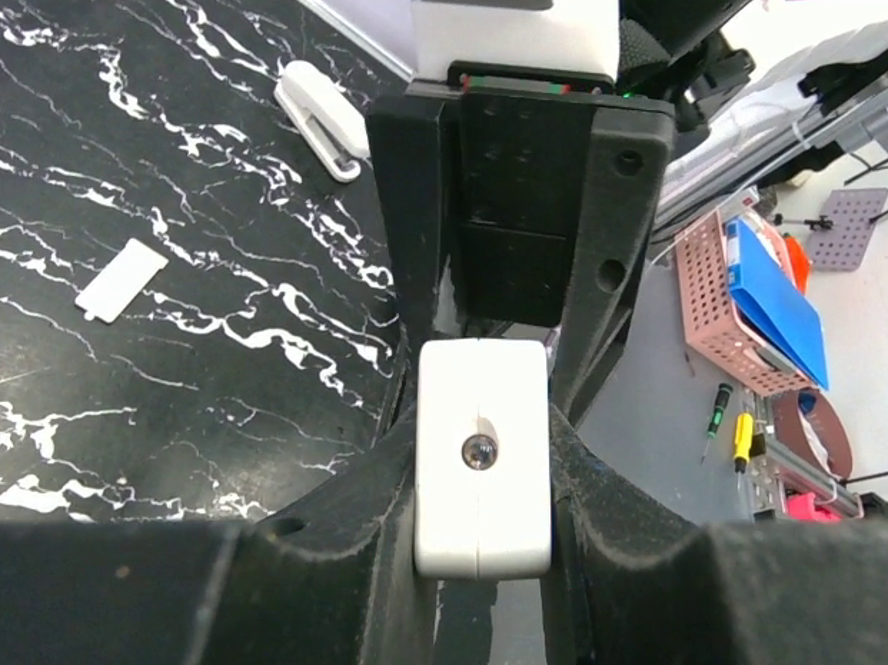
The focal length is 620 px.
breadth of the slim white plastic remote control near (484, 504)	2.0 cm
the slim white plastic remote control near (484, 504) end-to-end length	3.6 cm
